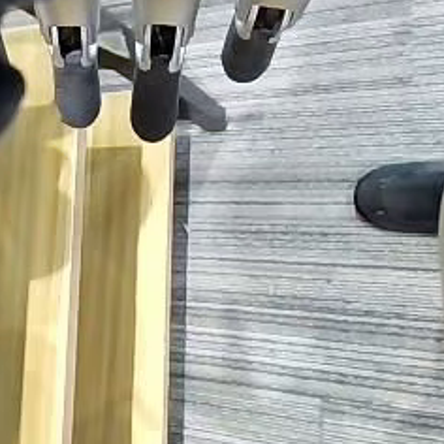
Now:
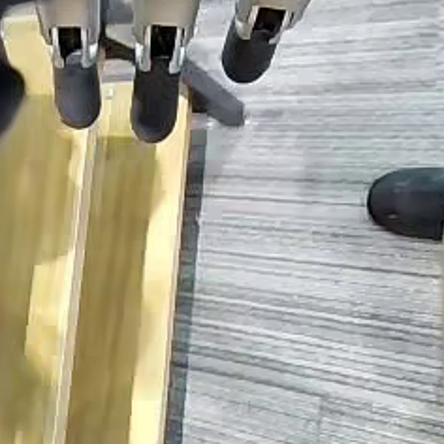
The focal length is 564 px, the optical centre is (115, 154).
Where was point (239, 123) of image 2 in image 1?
[222, 128]
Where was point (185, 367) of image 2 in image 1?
[183, 377]
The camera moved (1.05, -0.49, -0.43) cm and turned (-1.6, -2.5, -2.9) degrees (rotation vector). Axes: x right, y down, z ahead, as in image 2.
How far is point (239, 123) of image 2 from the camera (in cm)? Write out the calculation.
Match in image 1: (222, 128)
Lens distortion: small
Corrected for the turn = (222, 128) rotated by (1.6, 2.5, 2.9) degrees = (250, 118)
Disparity in x = 250 - 239 = 11 px
Pixels from centre = 250 - 115 = 135 px
Depth = (focal length × move right - pixels from centre × move ahead) / disparity = (564 × 1.05 - 135 × (-0.43)) / 11 = (592.2 - (-58.05)) / 11 = 650.25 / 11 = 59.1 cm
